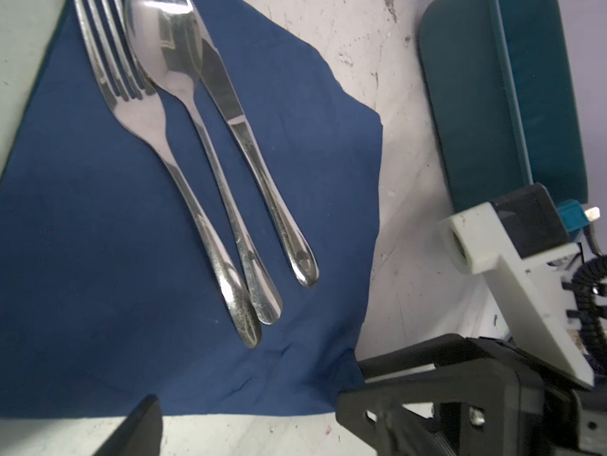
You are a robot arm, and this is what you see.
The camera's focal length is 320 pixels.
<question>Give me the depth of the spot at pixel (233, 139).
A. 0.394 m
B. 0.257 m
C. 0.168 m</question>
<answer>C.</answer>
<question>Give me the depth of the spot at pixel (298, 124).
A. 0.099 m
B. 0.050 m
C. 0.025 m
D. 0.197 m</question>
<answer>D.</answer>
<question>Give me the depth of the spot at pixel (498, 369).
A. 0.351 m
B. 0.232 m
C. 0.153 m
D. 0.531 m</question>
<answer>C.</answer>
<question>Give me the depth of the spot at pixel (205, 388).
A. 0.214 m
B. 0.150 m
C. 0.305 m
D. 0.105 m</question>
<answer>B.</answer>
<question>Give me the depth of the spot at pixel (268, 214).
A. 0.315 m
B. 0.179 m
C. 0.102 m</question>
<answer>B.</answer>
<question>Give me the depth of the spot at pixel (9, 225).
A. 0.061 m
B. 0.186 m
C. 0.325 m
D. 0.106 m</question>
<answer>D.</answer>
